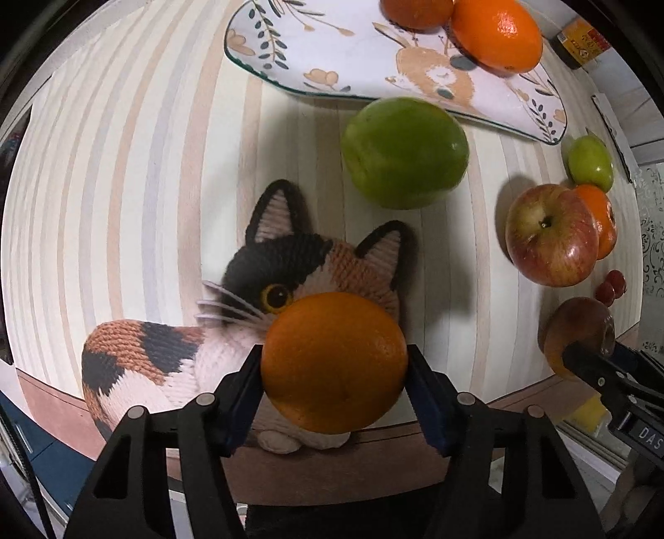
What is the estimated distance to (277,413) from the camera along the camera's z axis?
134 mm

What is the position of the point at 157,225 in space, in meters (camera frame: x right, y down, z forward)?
(-0.104, -0.033, 0.121)

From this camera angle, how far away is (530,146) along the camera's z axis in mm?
139

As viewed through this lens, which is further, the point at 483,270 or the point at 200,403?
the point at 483,270

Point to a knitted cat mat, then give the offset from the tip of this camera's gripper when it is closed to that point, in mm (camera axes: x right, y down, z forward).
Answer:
[174,360], offset (-96, 13, -4)

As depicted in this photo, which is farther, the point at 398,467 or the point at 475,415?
the point at 398,467

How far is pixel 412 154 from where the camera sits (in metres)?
0.085

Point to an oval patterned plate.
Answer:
(332,49)

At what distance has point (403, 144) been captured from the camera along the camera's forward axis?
8.4 cm

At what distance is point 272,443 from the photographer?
134 millimetres

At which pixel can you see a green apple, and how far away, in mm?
[404, 153], 85 mm

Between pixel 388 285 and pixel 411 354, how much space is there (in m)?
0.044

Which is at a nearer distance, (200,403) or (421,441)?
(200,403)

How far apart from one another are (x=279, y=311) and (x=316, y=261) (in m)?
0.033

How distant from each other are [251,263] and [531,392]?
0.765 feet

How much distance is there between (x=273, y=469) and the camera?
5.34 inches

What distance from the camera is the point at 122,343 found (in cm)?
12.2

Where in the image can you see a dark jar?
(579,42)

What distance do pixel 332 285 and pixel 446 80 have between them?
16.3 cm

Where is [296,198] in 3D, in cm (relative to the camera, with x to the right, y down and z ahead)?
(-1.9, -4.4, 12.8)

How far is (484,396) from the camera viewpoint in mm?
145
